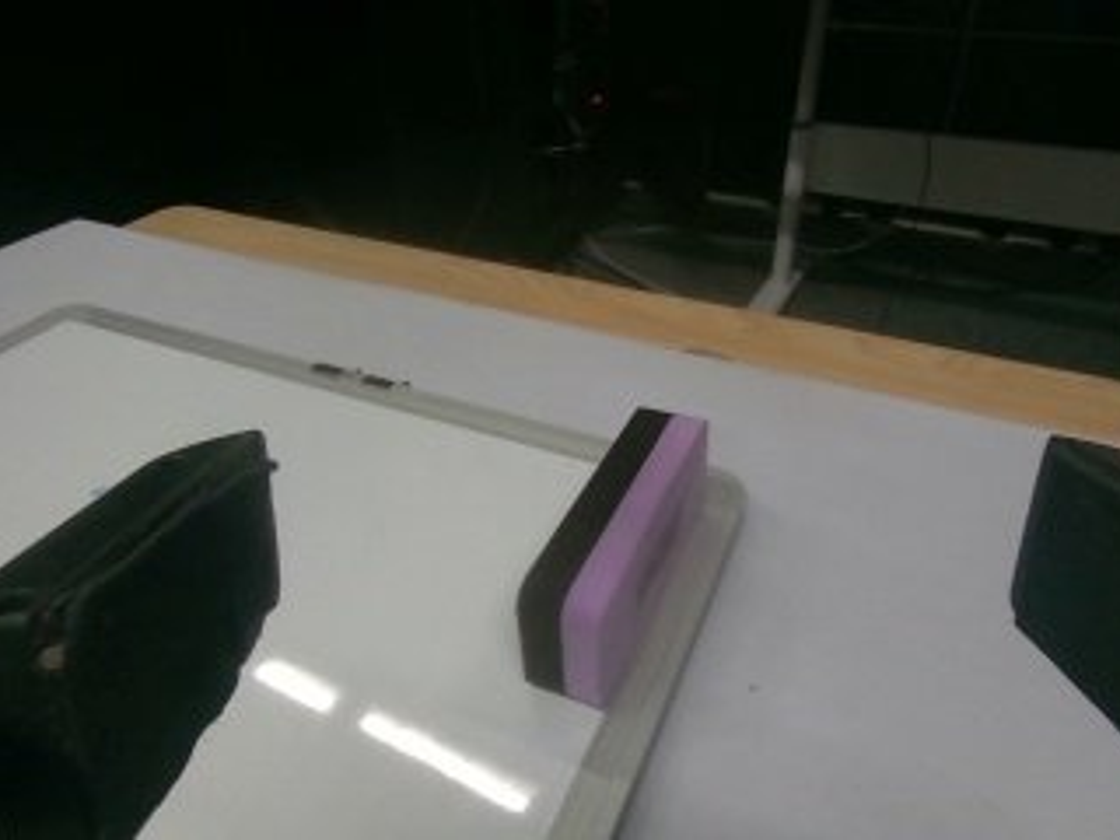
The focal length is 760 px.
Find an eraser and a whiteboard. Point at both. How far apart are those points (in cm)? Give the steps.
Eraser: at (607, 565), depth ≈ 23.7 cm
Whiteboard: at (383, 736), depth ≈ 24.6 cm
Offset in the image plane ≈ 9.2 cm
Depth offset = 24.6 - 23.7 = 0.9 cm
Straight-line distance = sqrt(offset in the image plane^2 + depth offset^2) = sqrt(9.2^2 + 0.9^2) = 9.2 cm
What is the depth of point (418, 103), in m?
1.64
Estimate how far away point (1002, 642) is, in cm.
27.7
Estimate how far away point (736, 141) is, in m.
1.96
